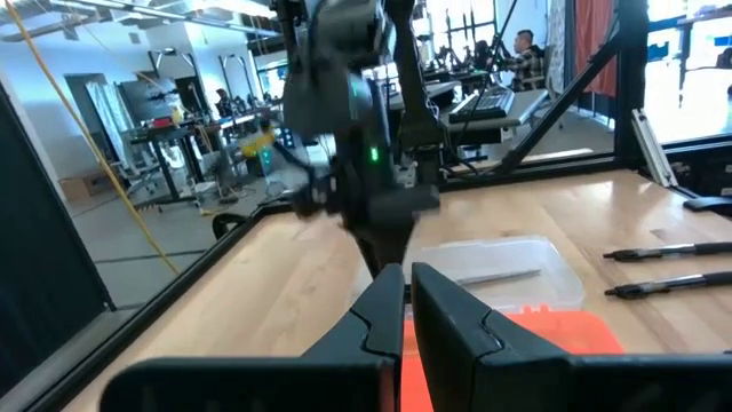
camera proximity pixel (44, 221) vs pixel (381, 237): pixel (381, 237)
depth at pixel (55, 239): 2.2 m
pixel (177, 189) depth estimate: 4.6 m
measured depth of pixel (427, 174): 0.8 m
pixel (50, 192) depth value: 2.2 m
camera depth of pixel (93, 298): 2.4 m
